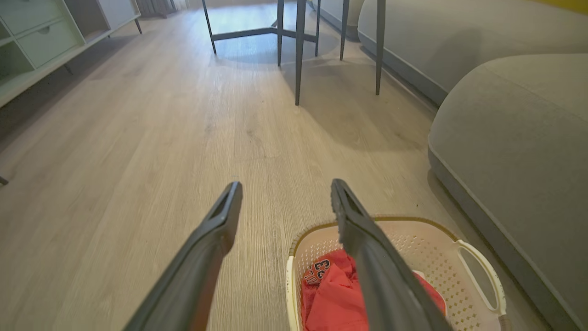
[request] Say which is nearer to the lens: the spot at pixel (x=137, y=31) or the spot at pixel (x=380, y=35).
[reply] spot at pixel (x=380, y=35)
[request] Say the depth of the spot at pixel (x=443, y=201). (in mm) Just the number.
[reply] 611
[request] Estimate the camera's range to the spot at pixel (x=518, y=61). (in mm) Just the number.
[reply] 439
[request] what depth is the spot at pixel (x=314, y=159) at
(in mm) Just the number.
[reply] 760
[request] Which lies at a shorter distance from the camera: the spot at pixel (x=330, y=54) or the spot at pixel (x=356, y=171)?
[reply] spot at pixel (x=356, y=171)
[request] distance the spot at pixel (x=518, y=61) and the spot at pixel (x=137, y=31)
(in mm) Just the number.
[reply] 2979
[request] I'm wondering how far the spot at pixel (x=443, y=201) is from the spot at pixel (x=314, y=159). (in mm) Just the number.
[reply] 395
